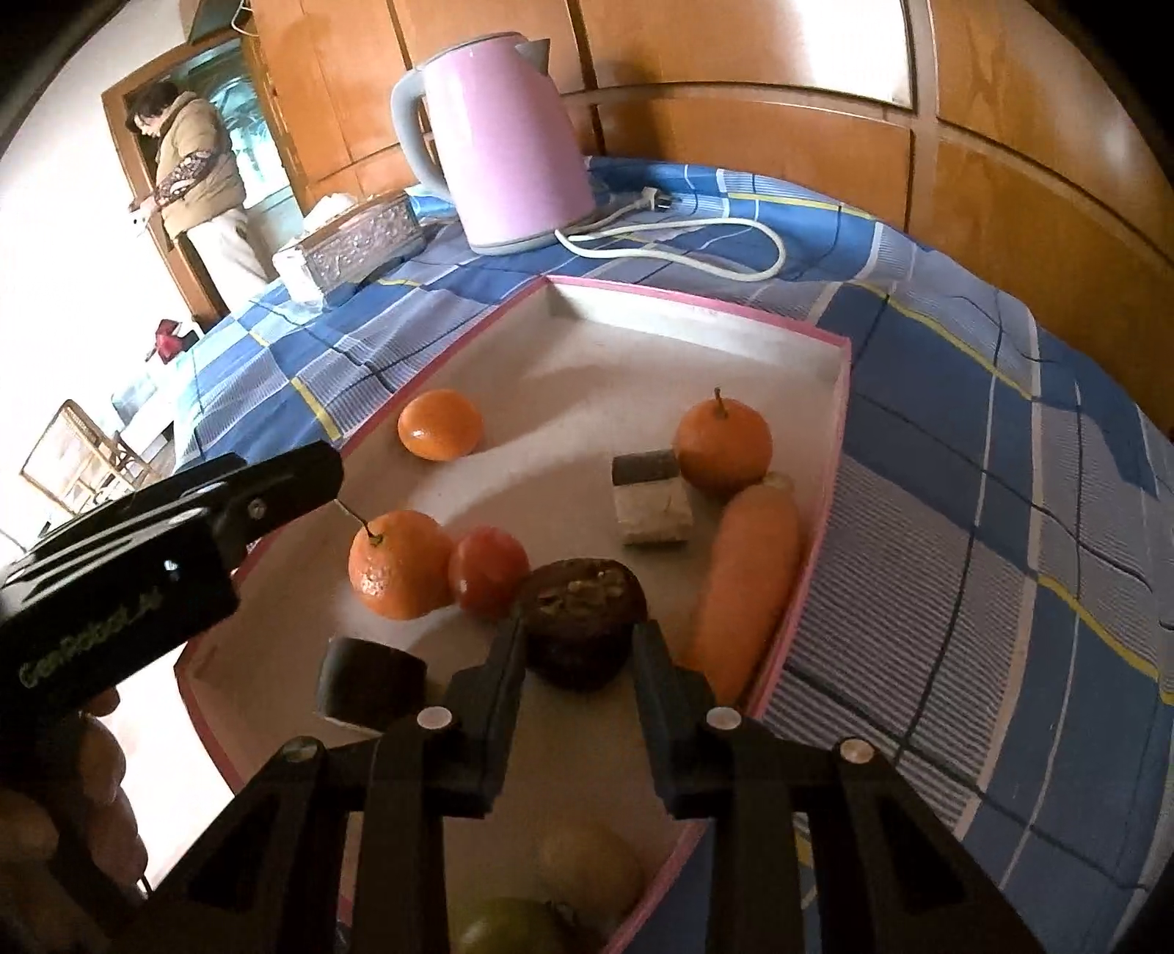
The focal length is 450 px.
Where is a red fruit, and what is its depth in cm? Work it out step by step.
Pixel: (487, 561)
Edges: (463, 608), (507, 532)
Size in pixels = √((507 - 463)² + (608 - 532)²) = 88 px
True size ≈ 2.9 cm
Depth = focal length × true size / size in pixels = 450 × 2.9 / 88 = 14.8 cm
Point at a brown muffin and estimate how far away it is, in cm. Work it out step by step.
Pixel: (582, 609)
Edges: (574, 558), (597, 689)
Size in pixels = √((597 - 574)² + (689 - 558)²) = 133 px
True size ≈ 4.0 cm
Depth = focal length × true size / size in pixels = 450 × 4.0 / 133 = 13.5 cm
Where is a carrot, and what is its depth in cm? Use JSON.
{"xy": [745, 579], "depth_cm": 12.3}
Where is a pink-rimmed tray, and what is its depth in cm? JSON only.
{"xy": [837, 410], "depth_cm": 16.0}
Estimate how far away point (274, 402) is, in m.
0.309
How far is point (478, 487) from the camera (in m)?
0.193
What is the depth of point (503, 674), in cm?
9.3
